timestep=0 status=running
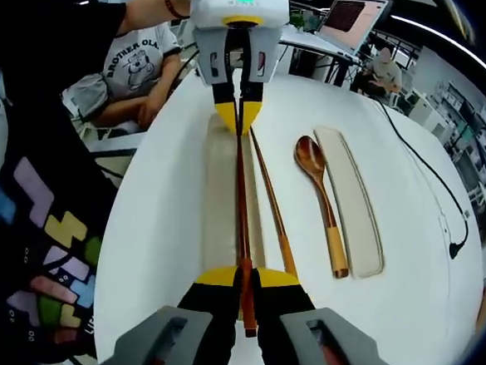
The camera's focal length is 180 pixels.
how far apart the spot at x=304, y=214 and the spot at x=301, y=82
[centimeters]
About 39.3 cm.
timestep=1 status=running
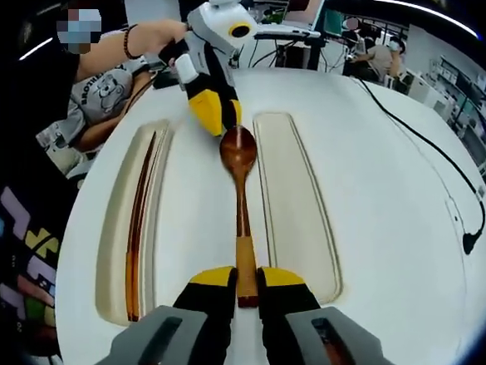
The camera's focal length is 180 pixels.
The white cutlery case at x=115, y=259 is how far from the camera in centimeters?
About 12.4 cm.
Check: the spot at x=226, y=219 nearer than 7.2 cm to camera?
No.
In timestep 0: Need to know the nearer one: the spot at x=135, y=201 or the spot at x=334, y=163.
The spot at x=135, y=201.
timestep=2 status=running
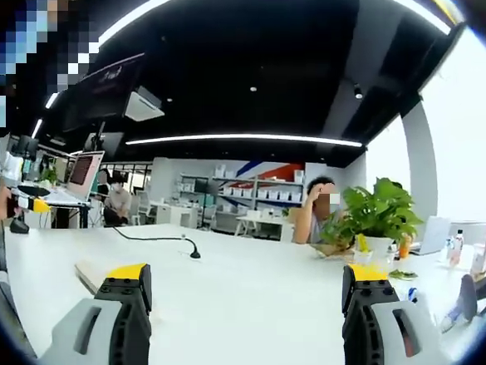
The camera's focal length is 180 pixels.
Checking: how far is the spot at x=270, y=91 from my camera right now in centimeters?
About 260.0 cm.
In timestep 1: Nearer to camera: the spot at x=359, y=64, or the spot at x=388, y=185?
The spot at x=388, y=185.
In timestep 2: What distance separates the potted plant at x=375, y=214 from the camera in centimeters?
About 49.8 cm.
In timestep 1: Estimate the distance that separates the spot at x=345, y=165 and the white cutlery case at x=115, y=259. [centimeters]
About 26.5 cm.
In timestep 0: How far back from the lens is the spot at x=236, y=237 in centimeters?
About 15.8 cm.
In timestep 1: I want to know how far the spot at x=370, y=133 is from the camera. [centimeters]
About 22.0 cm.
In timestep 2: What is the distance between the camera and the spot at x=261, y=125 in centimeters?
About 374.1 cm.
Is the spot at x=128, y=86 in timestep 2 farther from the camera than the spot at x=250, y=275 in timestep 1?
Yes.
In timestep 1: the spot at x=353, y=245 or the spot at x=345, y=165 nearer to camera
The spot at x=353, y=245.
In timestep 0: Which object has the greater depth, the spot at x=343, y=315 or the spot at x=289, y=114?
The spot at x=289, y=114.
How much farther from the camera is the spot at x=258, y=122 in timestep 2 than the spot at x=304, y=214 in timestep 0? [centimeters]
347.4 cm.
